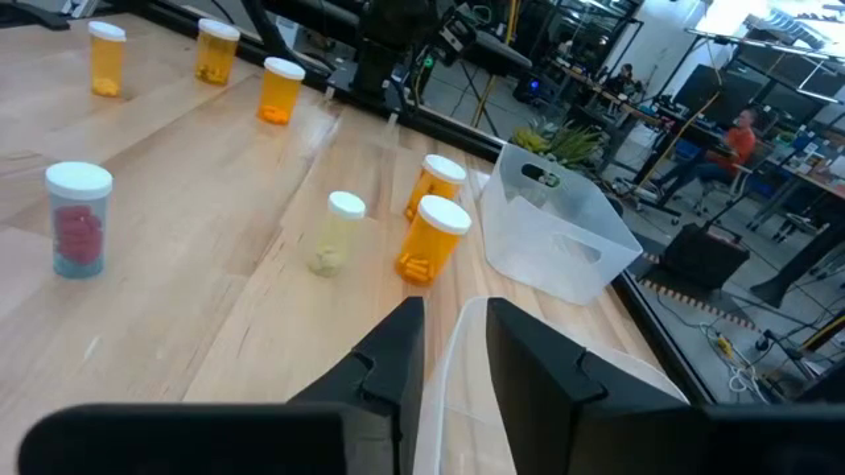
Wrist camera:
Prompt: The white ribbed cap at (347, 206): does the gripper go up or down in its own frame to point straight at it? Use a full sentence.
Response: For pointing at the white ribbed cap at (347, 206), the required vertical shift in the tool frame is down.

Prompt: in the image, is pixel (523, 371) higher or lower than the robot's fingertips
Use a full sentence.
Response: In the image, pixel (523, 371) appears lower than the robot's fingertips.

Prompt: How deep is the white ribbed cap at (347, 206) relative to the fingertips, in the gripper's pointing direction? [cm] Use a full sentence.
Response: Along the tool axis, the white ribbed cap at (347, 206) sits beyond the tool tip by 19.6 cm.

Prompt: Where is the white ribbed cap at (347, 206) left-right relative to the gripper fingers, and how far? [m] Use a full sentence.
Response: Laterally, the white ribbed cap at (347, 206) lies away from the gripper tips by 0.061 m left.

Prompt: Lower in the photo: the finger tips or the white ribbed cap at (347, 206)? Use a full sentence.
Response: The finger tips are lower in the photo.

